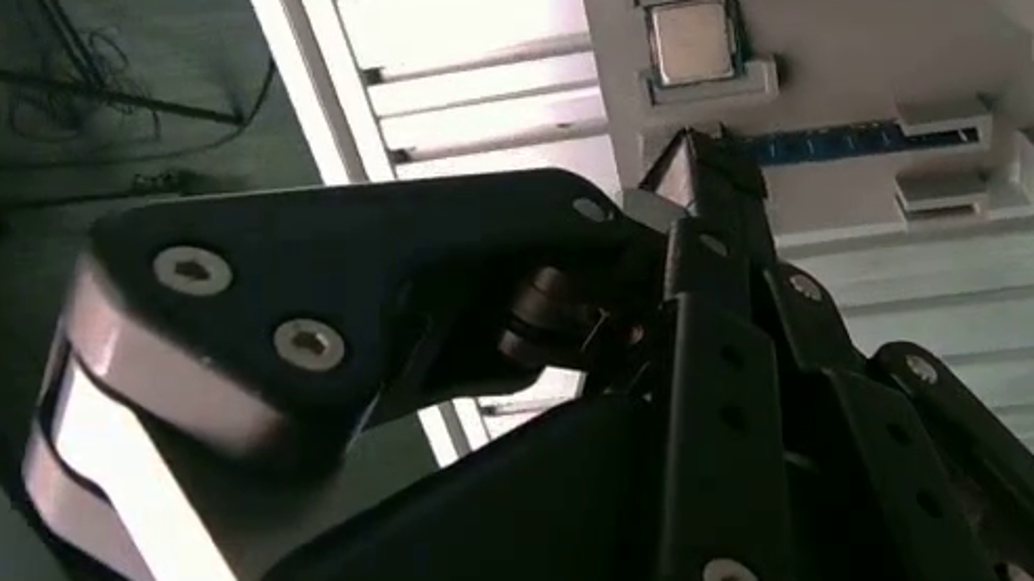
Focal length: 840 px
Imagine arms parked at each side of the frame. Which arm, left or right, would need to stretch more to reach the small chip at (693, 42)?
left
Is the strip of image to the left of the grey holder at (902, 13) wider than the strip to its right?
yes
